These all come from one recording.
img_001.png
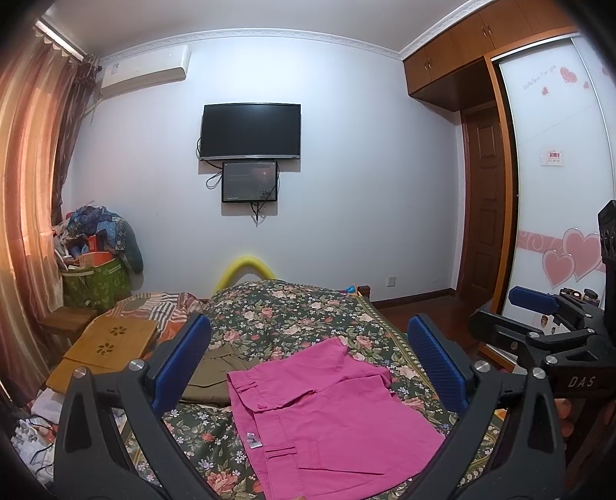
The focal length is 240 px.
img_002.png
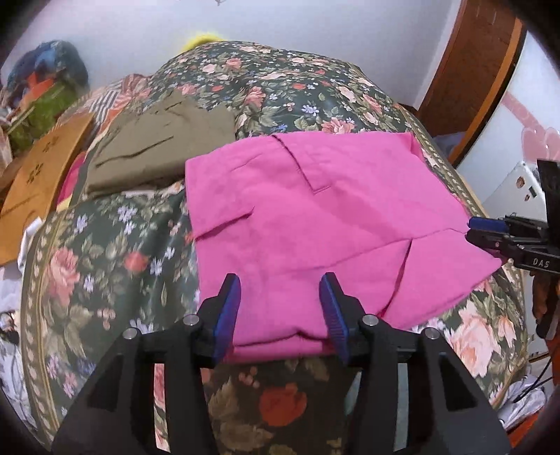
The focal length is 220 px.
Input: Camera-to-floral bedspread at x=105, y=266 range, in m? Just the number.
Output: 0.14
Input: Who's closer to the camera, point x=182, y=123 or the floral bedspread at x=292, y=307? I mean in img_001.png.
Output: floral bedspread at x=292, y=307
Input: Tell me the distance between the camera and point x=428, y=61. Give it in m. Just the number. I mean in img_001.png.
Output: 1.36
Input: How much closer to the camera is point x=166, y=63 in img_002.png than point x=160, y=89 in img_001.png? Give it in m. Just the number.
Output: 0.78
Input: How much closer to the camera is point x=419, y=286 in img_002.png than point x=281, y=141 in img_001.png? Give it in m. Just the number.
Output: 1.45
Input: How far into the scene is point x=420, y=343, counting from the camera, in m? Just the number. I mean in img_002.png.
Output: 0.06
